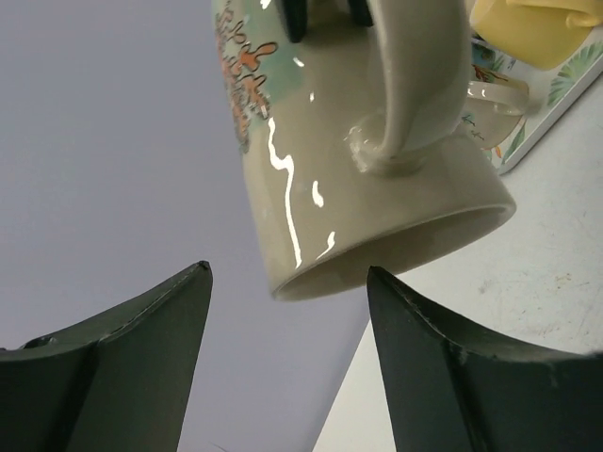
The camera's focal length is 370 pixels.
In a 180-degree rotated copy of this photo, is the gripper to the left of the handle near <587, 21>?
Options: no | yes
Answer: no
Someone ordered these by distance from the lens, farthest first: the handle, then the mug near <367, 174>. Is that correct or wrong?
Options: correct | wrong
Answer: correct
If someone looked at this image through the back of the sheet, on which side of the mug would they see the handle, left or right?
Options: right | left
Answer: left
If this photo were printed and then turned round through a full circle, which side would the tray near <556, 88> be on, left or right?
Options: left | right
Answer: right
